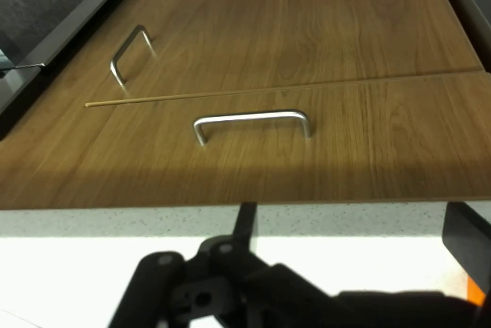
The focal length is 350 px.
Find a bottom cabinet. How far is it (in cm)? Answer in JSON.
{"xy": [331, 41], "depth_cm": 42.9}
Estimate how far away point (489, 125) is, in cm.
29.2
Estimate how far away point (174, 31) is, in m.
0.528
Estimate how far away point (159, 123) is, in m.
0.380
